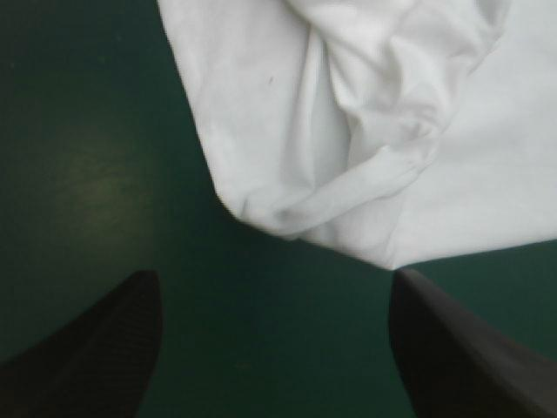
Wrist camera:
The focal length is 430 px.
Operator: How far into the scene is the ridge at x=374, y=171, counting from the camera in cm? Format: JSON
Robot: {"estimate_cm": 21.1}
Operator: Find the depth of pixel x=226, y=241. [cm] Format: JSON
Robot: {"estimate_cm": 22.5}
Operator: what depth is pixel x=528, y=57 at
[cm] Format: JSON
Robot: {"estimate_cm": 20.4}
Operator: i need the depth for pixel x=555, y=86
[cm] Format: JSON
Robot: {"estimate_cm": 20.6}
